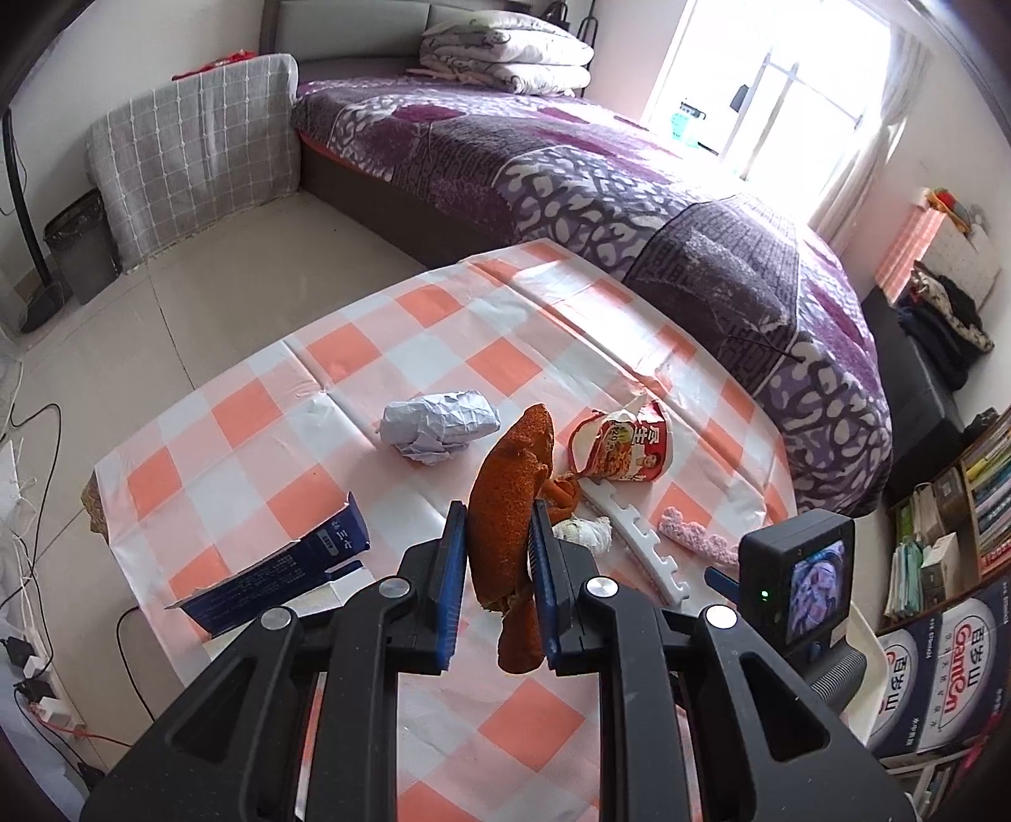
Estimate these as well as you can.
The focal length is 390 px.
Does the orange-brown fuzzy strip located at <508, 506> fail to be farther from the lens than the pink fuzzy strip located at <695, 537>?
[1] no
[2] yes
2
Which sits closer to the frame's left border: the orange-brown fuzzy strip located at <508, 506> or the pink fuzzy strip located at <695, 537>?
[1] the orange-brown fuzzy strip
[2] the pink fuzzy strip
1
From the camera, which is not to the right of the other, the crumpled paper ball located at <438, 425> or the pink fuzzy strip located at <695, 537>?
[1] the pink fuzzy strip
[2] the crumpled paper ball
2
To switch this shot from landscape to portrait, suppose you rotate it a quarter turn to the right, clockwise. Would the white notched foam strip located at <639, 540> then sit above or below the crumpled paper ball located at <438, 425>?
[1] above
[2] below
2
